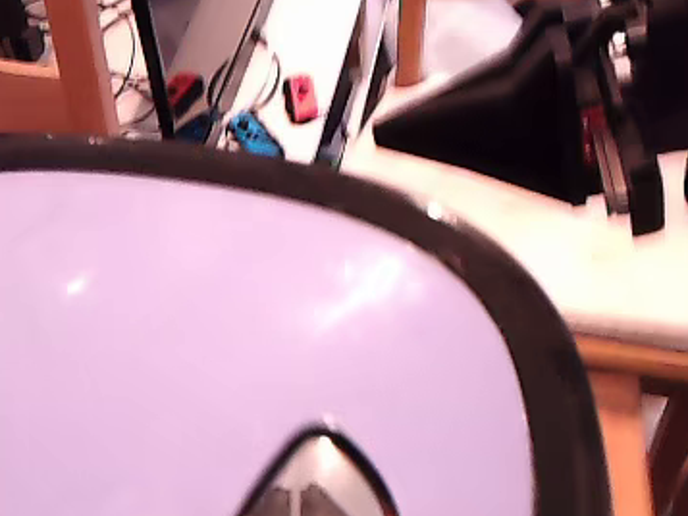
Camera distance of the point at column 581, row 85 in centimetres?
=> 38.8 centimetres
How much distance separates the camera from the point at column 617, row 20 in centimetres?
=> 39.1 centimetres
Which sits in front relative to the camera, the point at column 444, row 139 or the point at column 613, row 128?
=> the point at column 613, row 128
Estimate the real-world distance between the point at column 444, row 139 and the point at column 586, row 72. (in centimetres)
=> 7.1 centimetres
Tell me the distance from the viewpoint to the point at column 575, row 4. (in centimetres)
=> 42.1 centimetres
